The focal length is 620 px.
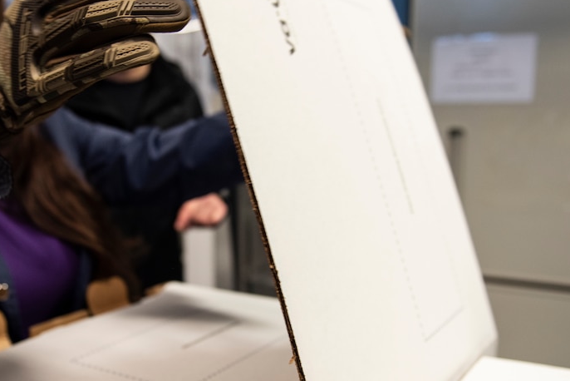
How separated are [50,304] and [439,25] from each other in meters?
1.33

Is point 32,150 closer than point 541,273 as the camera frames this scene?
Yes

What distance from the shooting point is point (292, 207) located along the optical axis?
39 cm

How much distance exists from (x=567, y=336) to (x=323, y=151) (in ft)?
4.76

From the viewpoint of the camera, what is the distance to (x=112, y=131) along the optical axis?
104 centimetres

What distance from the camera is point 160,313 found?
75cm

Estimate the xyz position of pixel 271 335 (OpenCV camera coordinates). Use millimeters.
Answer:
(-16, 160, 676)

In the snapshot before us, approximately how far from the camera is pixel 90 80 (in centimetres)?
44

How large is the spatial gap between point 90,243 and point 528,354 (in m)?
1.31

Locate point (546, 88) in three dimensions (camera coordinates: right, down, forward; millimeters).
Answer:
(634, -246, 1660)

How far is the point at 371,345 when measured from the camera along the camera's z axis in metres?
0.44

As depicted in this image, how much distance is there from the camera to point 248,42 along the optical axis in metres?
0.41

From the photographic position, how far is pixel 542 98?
166cm

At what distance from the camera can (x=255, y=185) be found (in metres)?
0.37

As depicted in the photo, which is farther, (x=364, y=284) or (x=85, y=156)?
(x=85, y=156)

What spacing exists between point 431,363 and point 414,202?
15 centimetres

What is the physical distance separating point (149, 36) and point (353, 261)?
0.23 m

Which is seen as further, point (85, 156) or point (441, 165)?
point (85, 156)

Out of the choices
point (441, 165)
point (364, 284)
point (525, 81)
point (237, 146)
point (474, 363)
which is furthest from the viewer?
point (525, 81)

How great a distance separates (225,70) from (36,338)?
0.45 metres

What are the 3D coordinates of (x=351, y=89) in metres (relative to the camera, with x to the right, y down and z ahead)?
(0.06, -0.09, 0.55)

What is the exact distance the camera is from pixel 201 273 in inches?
78.1

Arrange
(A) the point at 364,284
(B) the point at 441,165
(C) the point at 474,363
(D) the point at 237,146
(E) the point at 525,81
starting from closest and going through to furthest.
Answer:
(D) the point at 237,146
(A) the point at 364,284
(C) the point at 474,363
(B) the point at 441,165
(E) the point at 525,81
